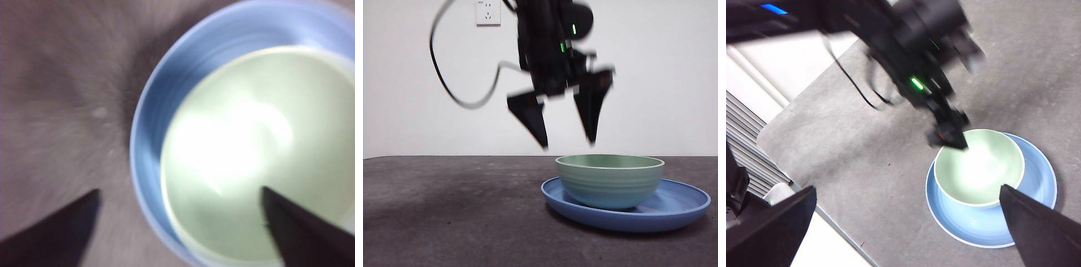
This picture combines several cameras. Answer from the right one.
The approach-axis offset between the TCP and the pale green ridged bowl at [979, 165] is 28.9cm.
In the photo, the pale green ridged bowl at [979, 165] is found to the right of the gripper.
